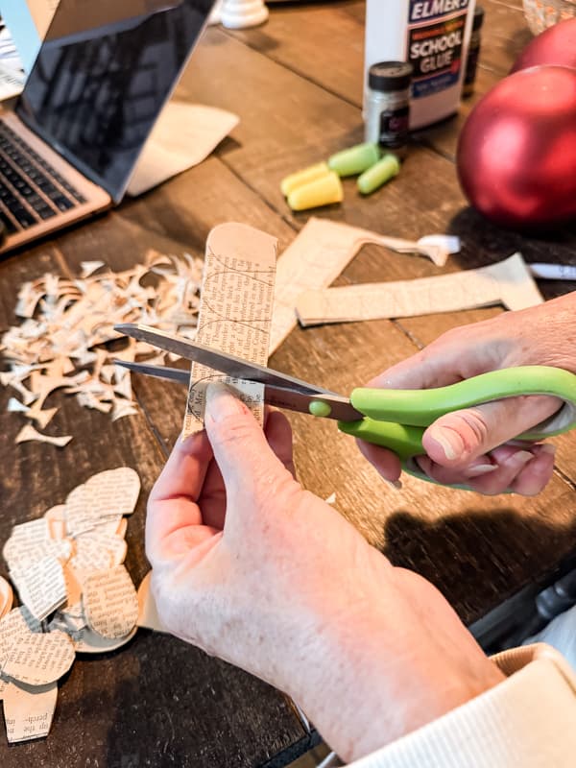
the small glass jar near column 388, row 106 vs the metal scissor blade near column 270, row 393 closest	The metal scissor blade.
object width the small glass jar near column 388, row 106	29 mm.
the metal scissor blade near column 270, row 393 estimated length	106 mm.
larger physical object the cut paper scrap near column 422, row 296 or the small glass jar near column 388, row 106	The cut paper scrap.
